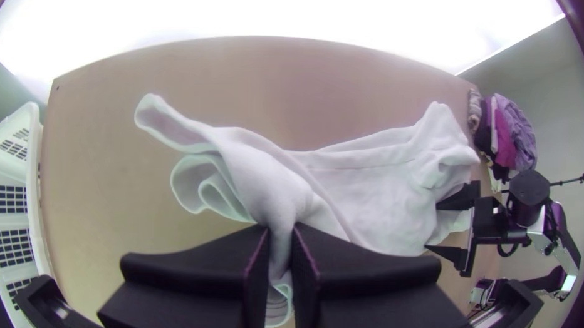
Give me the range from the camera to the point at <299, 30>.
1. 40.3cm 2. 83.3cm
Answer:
1.
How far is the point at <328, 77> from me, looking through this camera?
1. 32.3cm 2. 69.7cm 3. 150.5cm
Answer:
1.
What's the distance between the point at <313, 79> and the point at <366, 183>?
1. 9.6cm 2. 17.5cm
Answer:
2.
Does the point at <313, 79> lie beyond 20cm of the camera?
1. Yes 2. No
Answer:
1.
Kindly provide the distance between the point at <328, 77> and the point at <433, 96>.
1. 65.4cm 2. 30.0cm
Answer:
2.
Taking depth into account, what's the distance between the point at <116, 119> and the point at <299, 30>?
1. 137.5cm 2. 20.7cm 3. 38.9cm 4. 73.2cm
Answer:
3.
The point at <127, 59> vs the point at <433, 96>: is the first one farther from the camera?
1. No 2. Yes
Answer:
1.
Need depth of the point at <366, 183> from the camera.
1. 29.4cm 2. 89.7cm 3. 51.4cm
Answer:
1.
